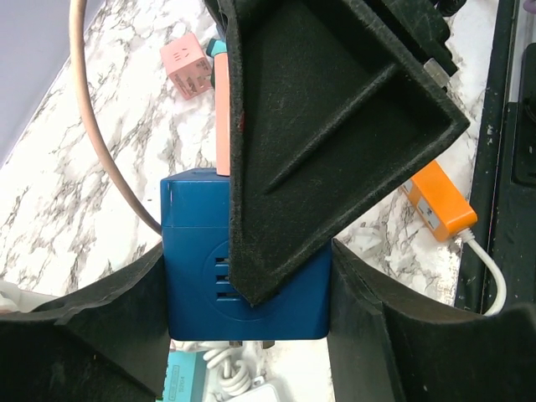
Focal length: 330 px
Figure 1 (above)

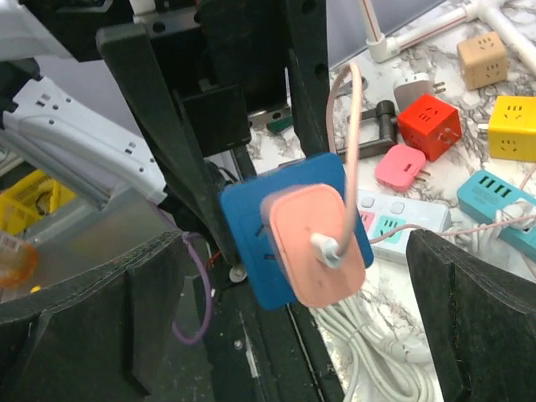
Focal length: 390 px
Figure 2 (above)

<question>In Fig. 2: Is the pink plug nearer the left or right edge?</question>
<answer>Right.</answer>
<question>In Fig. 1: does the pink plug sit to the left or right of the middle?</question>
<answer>Left.</answer>
